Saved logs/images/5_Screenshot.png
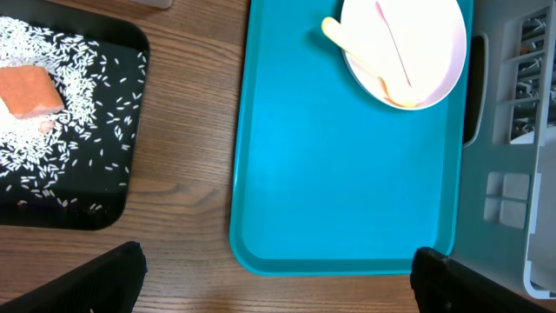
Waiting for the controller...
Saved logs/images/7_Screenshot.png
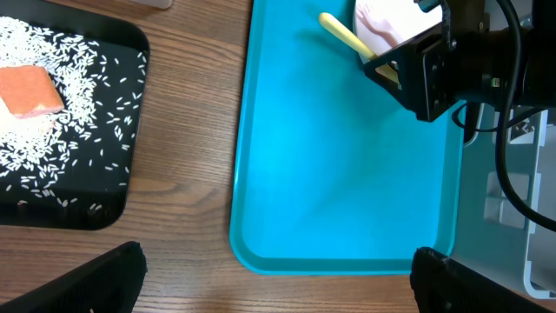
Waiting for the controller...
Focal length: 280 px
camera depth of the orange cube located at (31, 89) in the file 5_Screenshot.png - 9.5 inches
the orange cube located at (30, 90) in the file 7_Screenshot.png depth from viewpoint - 9.5 inches
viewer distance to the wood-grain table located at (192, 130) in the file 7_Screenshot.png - 11.9 inches
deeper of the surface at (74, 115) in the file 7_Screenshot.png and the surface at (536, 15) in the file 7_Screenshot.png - the surface at (74, 115) in the file 7_Screenshot.png
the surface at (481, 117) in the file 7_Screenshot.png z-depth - 14.5 inches
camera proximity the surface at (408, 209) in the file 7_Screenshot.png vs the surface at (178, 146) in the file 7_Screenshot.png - the surface at (178, 146) in the file 7_Screenshot.png
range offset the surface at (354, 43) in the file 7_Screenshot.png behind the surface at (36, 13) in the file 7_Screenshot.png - 3.2 inches
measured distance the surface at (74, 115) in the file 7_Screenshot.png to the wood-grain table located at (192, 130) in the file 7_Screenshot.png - 4.3 inches
